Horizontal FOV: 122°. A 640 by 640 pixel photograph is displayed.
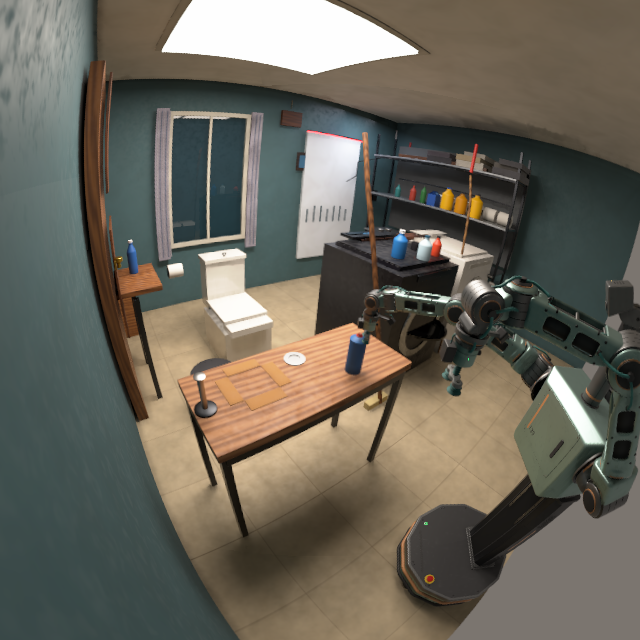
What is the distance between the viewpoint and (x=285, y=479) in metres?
1.65

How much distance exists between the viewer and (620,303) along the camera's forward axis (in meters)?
0.44

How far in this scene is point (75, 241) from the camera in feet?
2.92

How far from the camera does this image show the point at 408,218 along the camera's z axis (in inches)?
173.60

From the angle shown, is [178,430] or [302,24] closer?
[302,24]

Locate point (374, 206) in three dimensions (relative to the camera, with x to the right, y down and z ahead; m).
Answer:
(0.925, -1.926, 4.804)

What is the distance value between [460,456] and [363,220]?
3.96m

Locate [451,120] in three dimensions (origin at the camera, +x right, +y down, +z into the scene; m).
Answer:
(1.793, -2.720, 3.200)

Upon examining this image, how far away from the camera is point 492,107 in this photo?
2.14 m

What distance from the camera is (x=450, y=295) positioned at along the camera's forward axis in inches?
103.11

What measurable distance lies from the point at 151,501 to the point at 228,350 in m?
1.53

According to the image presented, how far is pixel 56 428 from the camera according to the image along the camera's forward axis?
32.1 centimetres

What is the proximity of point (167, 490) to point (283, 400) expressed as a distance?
3.577ft

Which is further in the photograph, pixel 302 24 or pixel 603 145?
pixel 603 145

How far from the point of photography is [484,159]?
2738mm

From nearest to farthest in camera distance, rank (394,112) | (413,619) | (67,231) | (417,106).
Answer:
(67,231) → (413,619) → (417,106) → (394,112)

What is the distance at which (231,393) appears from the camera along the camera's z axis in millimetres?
1115

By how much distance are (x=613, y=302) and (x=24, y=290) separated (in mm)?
1149

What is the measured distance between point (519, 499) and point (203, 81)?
414.7 centimetres

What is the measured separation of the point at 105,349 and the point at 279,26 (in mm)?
2151

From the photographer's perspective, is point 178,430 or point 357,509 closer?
point 357,509

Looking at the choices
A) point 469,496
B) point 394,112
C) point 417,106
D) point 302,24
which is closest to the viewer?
point 302,24

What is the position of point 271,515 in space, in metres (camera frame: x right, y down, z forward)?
(-0.272, 1.095, 1.426)
